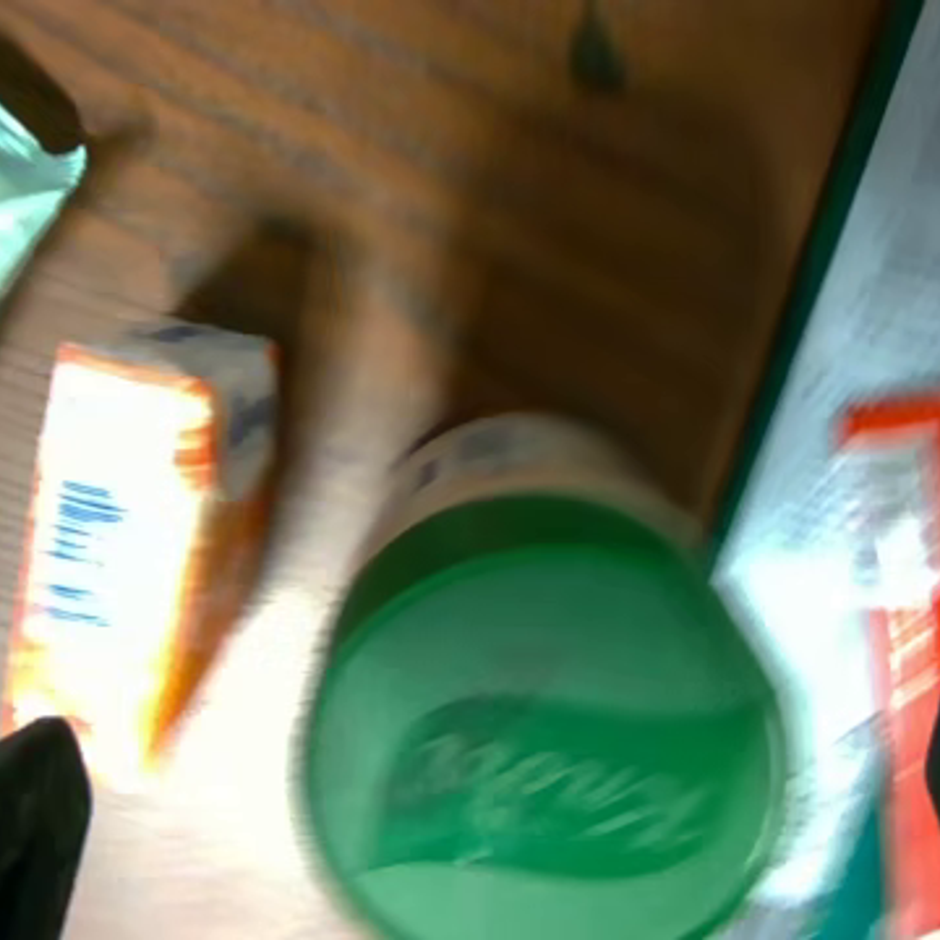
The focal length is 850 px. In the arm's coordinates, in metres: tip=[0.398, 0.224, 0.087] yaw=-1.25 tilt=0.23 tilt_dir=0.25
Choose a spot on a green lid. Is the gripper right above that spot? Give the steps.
Green lid: pixel (541, 774)
Where the gripper would land: (482, 746)
Offset right in the picture ≈ 0.007 m
Offset up in the picture ≈ -0.003 m
Picture right, in the arm's axes = (cos(yaw), sin(yaw)) = (cos(-1.25), sin(-1.25)) = (0.315, -0.949)
Picture up, in the arm's axes = (-sin(yaw), cos(yaw)) = (0.949, 0.315)
Move = offset right · picture right + offset up · picture up = 0.007 · (0.315, -0.949) + (-0.003) · (0.949, 0.315) = (-0.001, -0.008) m
Target = tip + move = (0.398, 0.224) + (-0.001, -0.008) = (0.397, 0.216) m
Distance to move = √((-0.001)² + (-0.008)²) = 0.008 m
Lined up (within 0.02 m)? 0.008 < 0.02, so yes
